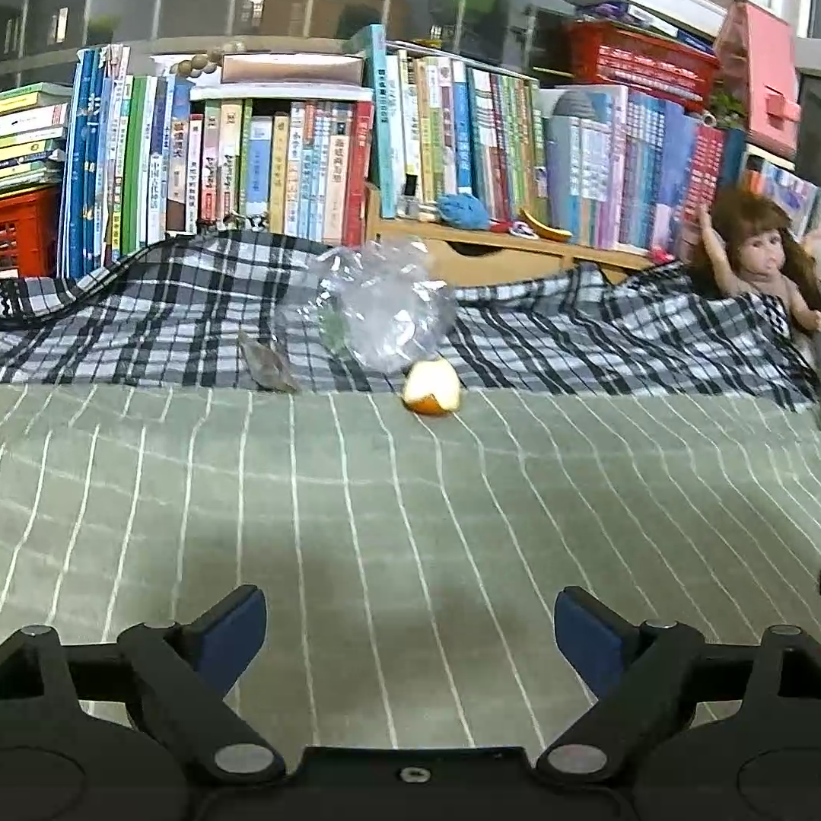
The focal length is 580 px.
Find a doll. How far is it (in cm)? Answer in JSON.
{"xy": [759, 258], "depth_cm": 58.7}
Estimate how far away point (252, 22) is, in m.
0.65
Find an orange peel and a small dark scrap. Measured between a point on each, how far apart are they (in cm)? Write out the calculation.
Orange peel: at (432, 387), depth ~ 42.0 cm
Small dark scrap: at (266, 365), depth ~ 42.9 cm
Gap in the image plane ~ 12.9 cm
Depth gap = 42.9 - 42.0 = 0.9 cm
Straight-line distance = sqrt(gap in the image plane**2 + depth gap**2) = sqrt(12.9**2 + 0.9**2) = 12.9 cm
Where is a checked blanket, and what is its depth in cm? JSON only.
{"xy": [568, 335], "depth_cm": 59.4}
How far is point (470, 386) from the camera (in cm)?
45.9
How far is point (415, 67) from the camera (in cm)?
55.8
